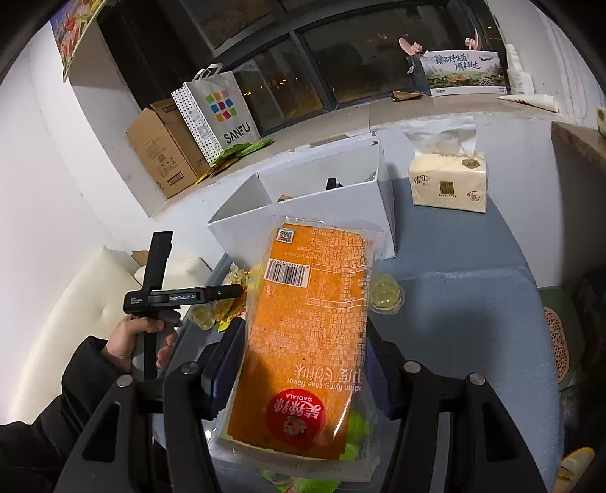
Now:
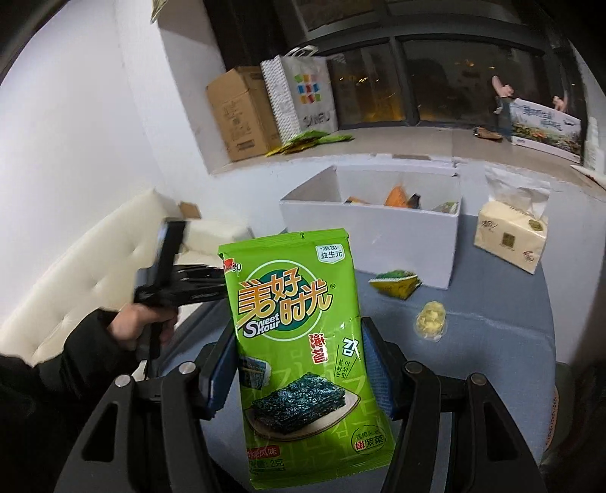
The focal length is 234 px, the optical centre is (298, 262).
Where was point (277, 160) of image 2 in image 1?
[206, 184]
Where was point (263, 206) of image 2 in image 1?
[206, 233]
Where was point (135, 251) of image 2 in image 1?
[103, 314]
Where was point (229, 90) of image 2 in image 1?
[148, 130]
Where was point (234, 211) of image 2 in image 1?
[182, 245]
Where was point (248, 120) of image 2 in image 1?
[171, 153]
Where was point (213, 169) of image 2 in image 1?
[152, 211]
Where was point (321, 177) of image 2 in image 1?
[245, 188]
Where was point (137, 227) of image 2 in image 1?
[99, 289]
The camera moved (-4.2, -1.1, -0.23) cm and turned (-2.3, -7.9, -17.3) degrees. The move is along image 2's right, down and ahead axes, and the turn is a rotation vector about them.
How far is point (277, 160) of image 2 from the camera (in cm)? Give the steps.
Match in image 1: (206, 184)
Lens distortion: too large to triangulate
Depth by eye ≈ 68.1 cm
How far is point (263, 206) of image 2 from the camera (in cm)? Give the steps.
Match in image 1: (206, 233)
Lens distortion: small
Corrected for the turn = (206, 233) rotated by (2.3, 7.9, 17.3) degrees = (254, 204)
Disparity in x = 254 - 263 = -9 px, too small to triangulate
Depth by eye ≈ 82.7 cm
